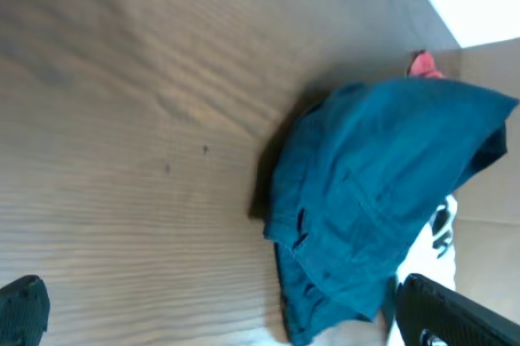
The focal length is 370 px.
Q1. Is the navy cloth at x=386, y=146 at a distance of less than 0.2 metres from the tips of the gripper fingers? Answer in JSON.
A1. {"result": false}

